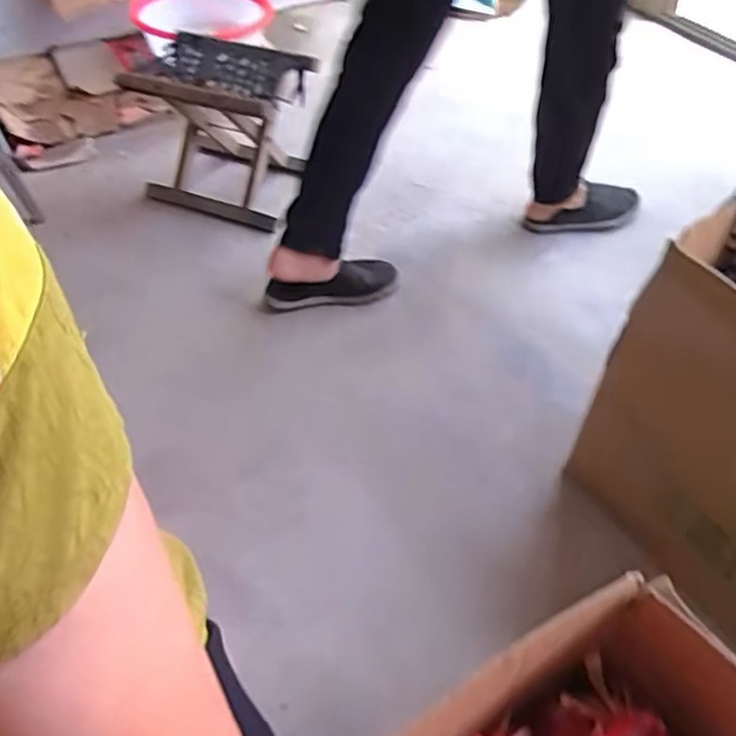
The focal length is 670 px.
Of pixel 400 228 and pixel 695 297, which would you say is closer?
pixel 695 297

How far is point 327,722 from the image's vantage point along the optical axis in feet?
2.52

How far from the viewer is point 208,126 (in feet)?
4.63

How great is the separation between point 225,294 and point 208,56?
49.2cm

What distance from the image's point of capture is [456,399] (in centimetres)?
111.4

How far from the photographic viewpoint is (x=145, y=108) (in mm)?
1615

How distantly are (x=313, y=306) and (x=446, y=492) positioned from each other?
0.42 m

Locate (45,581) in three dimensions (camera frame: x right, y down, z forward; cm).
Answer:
(-9.5, 6.3, 19.7)

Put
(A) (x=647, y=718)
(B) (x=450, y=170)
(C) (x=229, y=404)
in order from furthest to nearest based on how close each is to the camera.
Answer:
1. (B) (x=450, y=170)
2. (C) (x=229, y=404)
3. (A) (x=647, y=718)

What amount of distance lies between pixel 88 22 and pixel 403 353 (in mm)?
1351

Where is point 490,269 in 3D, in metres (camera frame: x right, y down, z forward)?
(0.237, -0.190, 1.298)

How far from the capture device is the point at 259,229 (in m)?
1.36

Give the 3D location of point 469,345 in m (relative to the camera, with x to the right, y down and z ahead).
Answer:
(0.180, -0.039, 1.188)

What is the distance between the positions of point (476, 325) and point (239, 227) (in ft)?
1.74

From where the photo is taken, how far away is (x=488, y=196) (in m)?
1.46

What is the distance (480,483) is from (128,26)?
161.4 cm

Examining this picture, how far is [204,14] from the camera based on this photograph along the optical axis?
1.85 m

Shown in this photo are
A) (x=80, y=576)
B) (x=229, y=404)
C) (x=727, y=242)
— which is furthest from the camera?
(x=229, y=404)

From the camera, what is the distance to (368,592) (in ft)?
2.94

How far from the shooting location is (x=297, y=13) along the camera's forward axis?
2.10 m

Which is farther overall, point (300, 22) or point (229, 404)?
point (300, 22)

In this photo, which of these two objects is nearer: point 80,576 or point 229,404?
point 80,576

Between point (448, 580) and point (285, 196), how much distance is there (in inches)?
37.62
